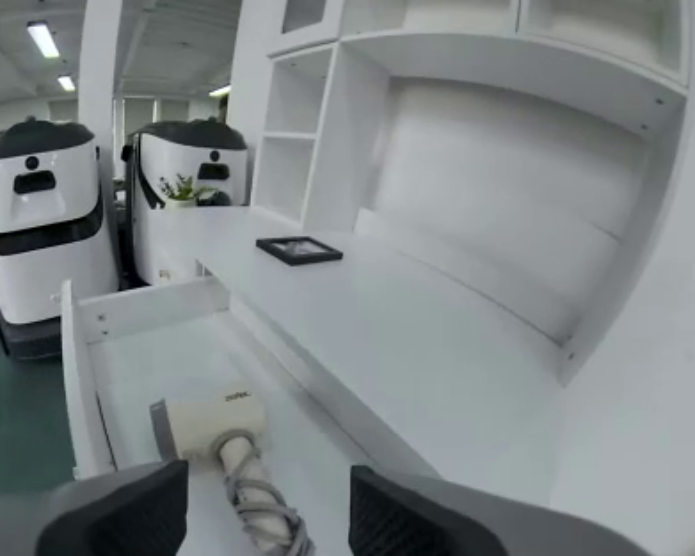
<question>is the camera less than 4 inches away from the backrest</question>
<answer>backrest not visible</answer>
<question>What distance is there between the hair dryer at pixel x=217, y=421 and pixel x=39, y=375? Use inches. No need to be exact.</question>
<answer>approximately 55 inches</answer>
